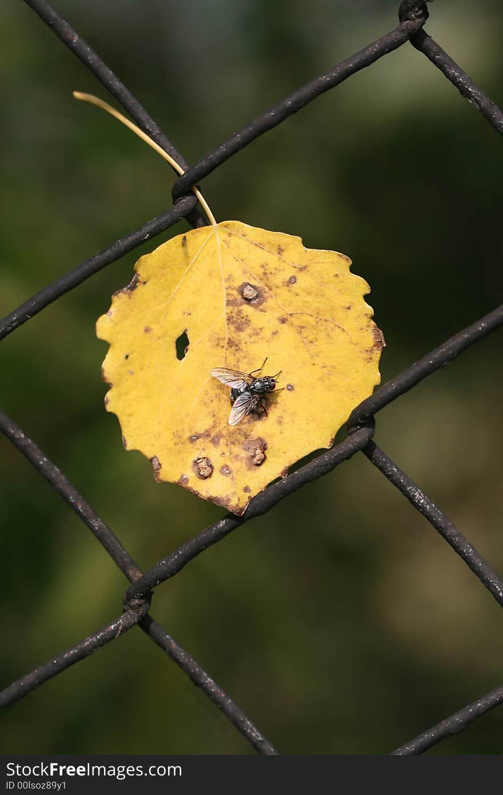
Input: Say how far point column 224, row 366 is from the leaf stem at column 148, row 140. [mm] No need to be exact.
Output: 40 millimetres
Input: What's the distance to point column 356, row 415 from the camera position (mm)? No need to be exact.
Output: 209 millimetres
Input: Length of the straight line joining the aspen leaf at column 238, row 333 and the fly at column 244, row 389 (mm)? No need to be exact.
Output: 14 millimetres
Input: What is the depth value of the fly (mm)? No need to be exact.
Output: 204 millimetres
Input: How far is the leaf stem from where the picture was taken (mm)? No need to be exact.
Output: 212 millimetres
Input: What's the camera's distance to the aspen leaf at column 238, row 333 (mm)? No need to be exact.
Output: 214 millimetres
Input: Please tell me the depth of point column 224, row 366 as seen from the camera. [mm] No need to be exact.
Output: 213 millimetres
